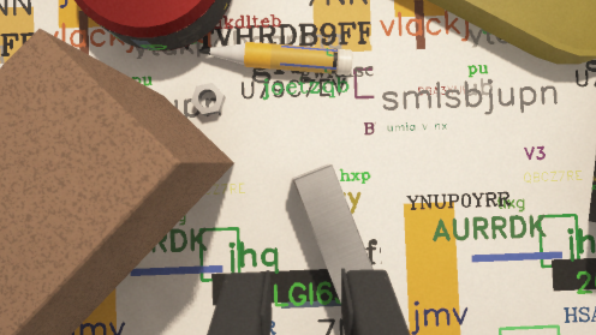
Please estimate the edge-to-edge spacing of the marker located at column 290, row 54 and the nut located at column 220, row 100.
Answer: 0.014 metres
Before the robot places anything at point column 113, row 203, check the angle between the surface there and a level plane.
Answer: 0°
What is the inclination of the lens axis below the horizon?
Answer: 89°
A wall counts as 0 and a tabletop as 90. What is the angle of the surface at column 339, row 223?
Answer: 90°
